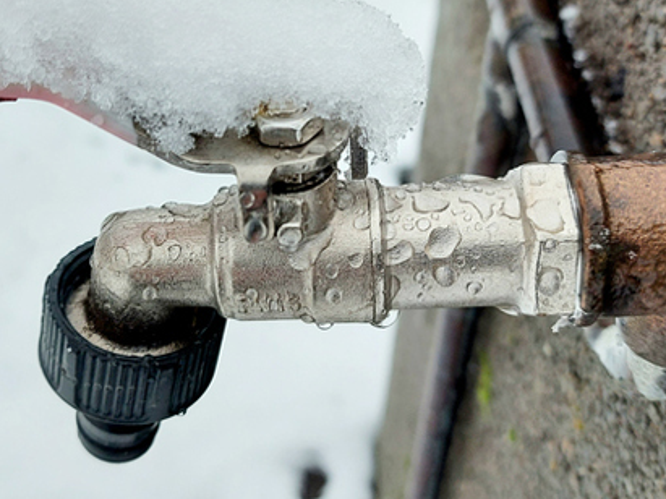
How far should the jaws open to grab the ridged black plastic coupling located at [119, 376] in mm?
33

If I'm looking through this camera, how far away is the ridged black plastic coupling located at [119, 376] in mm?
223

